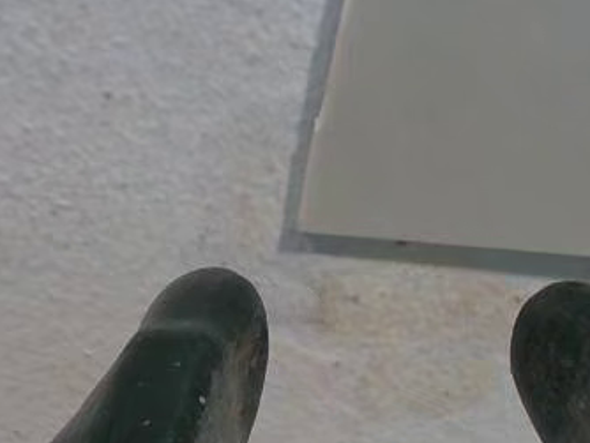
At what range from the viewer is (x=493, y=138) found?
14.6cm

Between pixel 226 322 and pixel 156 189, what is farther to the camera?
pixel 156 189

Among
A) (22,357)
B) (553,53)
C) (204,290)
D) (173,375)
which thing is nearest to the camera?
(173,375)

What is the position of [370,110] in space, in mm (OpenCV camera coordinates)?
(15, -22, 142)

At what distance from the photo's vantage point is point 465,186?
0.498 feet

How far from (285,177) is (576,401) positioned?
8.2 cm

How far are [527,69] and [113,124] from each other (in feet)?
0.265

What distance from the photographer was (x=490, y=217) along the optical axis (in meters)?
0.157

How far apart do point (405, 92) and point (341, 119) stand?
13 mm

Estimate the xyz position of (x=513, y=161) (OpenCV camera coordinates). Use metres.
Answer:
(0.046, -0.013, 0.149)

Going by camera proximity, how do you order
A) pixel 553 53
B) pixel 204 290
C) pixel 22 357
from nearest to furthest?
pixel 204 290 < pixel 553 53 < pixel 22 357

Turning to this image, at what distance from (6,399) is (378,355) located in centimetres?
9.0

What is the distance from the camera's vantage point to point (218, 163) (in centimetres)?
14.7

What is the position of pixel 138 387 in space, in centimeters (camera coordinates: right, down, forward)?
(-1.5, 1.6, 6.9)

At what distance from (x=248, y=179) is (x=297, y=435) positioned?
0.252 ft

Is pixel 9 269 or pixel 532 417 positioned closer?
pixel 532 417

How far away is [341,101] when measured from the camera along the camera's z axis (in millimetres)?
141

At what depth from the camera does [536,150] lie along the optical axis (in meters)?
0.148

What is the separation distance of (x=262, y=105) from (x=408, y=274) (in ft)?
0.173

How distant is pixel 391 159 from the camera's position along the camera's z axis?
148 mm

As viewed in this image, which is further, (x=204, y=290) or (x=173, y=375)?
(x=204, y=290)

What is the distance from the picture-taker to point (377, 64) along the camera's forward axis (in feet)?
0.452

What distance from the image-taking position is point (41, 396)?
175mm
